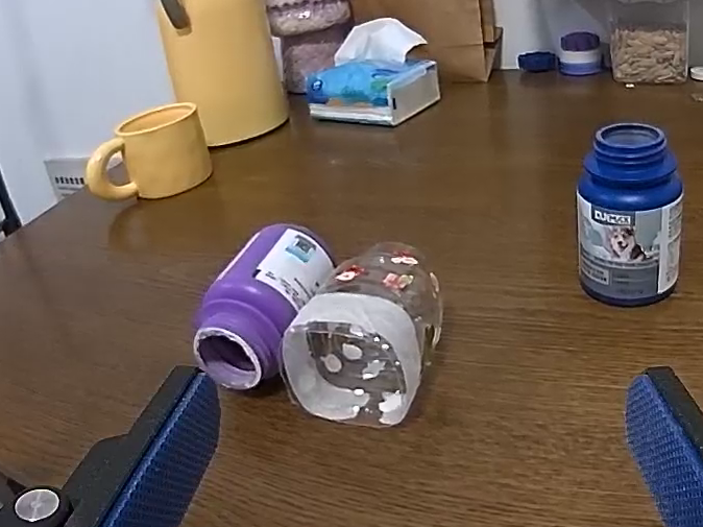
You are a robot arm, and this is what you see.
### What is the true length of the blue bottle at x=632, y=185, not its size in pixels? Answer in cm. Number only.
10.7

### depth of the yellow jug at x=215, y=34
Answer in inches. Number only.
28.0

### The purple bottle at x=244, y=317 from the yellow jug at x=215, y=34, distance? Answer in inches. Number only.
19.2

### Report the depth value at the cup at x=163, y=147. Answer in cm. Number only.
62.2

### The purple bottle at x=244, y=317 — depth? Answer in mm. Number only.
325

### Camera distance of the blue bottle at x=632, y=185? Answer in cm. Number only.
34.3

